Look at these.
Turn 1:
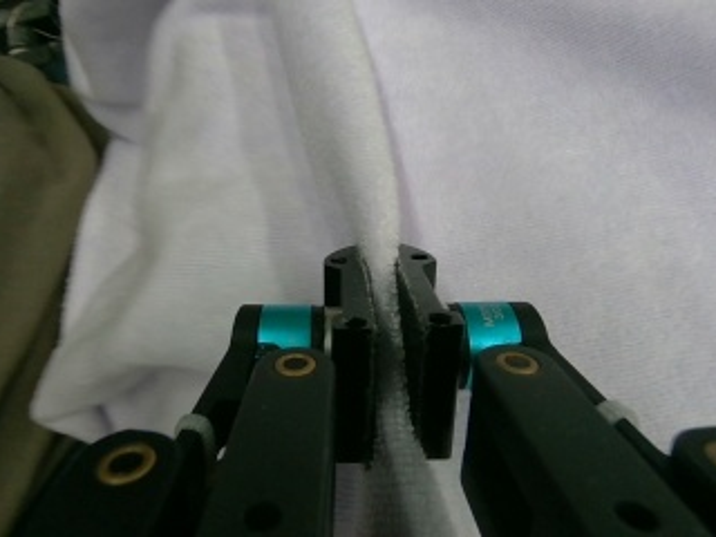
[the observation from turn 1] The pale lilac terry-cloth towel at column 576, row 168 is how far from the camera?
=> 15.7 centimetres
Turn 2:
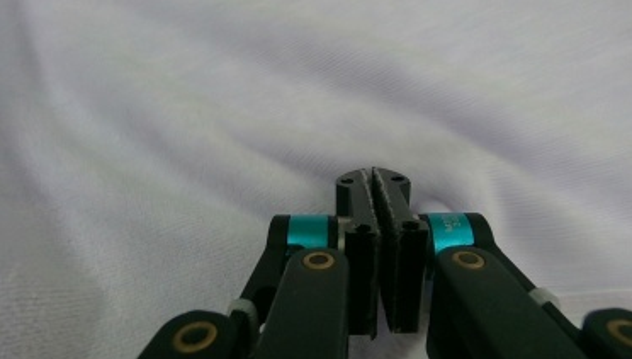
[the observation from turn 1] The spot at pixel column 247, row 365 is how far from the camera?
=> 7.8 centimetres
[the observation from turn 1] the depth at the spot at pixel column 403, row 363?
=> 9.3 centimetres
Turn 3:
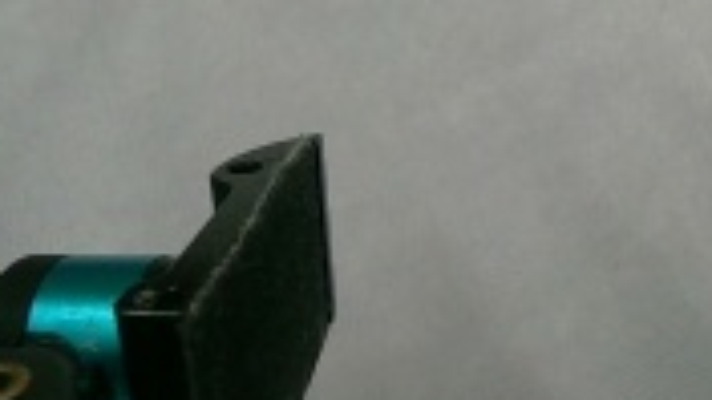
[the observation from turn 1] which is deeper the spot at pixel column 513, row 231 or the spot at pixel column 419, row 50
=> the spot at pixel column 419, row 50
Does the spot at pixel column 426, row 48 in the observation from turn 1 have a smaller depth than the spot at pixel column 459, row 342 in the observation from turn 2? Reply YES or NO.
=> NO
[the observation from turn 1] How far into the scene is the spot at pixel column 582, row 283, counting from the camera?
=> 14.1 centimetres
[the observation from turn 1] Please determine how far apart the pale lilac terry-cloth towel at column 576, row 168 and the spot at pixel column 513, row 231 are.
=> 2.9 centimetres
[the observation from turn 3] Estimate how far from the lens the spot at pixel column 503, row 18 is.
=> 18.1 centimetres
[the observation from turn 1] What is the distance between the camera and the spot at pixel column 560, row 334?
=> 13.7 centimetres
